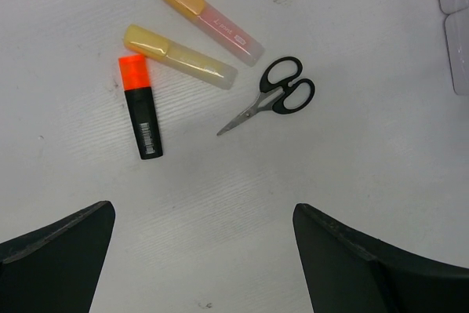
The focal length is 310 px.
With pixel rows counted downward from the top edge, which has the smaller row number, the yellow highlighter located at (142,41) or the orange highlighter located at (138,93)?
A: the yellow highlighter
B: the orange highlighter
A
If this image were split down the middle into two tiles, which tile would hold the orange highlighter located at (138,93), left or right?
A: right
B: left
B
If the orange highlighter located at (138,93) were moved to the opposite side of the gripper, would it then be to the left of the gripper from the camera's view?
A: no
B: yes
A
